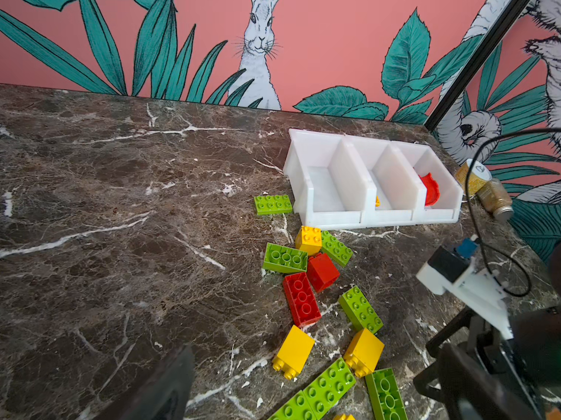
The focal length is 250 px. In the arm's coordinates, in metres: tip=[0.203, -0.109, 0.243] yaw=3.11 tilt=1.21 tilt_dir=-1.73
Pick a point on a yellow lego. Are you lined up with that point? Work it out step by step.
Yellow lego: at (288, 362)
Going straight down, the gripper lands at: (238, 417)
Offset right in the image ≈ 0.044 m
Offset up in the image ≈ 0.044 m
Image right, in the arm's axes = (cos(yaw), sin(yaw)) = (cos(3.11), sin(3.11)) = (-1.000, 0.032)
Image up, in the arm's axes = (-sin(yaw), cos(yaw)) = (-0.032, -1.000)
Move = offset right * image right + offset up * image up = 0.044 * (-1.000, 0.032) + 0.044 * (-0.032, -1.000) = (-0.045, -0.043) m
New position = tip + move = (0.203, -0.109) + (-0.045, -0.043) = (0.158, -0.152) m
Length of the move = sqrt((-0.045)^2 + (-0.043)^2) = 0.062 m
Lined up (within 0.02 m)? 0.062 >= 0.02, so no
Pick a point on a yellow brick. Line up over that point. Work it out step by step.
Yellow brick: at (308, 240)
Going straight down, the gripper lands at: (238, 417)
Offset right in the image ≈ 0.063 m
Offset up in the image ≈ 0.198 m
Image right, in the arm's axes = (cos(yaw), sin(yaw)) = (cos(3.11), sin(3.11)) = (-1.000, 0.032)
Image up, in the arm's axes = (-sin(yaw), cos(yaw)) = (-0.032, -1.000)
Move = offset right * image right + offset up * image up = 0.063 * (-1.000, 0.032) + 0.198 * (-0.032, -1.000) = (-0.069, -0.196) m
New position = tip + move = (0.203, -0.109) + (-0.069, -0.196) = (0.134, -0.305) m
Length of the move = sqrt((-0.069)^2 + (-0.196)^2) = 0.208 m
Lined up before moving (within 0.02 m)? 0.208 >= 0.02, so no
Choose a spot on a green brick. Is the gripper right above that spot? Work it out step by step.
Green brick: at (387, 405)
Going straight down, the gripper lands at: (238, 417)
Offset right in the image ≈ 0.168 m
Offset up in the image ≈ 0.011 m
Image right, in the arm's axes = (cos(yaw), sin(yaw)) = (cos(3.11), sin(3.11)) = (-1.000, 0.032)
Image up, in the arm's axes = (-sin(yaw), cos(yaw)) = (-0.032, -1.000)
Move = offset right * image right + offset up * image up = 0.168 * (-1.000, 0.032) + 0.011 * (-0.032, -1.000) = (-0.168, -0.006) m
New position = tip + move = (0.203, -0.109) + (-0.168, -0.006) = (0.035, -0.115) m
Length of the move = sqrt((-0.168)^2 + (-0.006)^2) = 0.168 m
Lined up (within 0.02 m)? 0.168 >= 0.02, so no
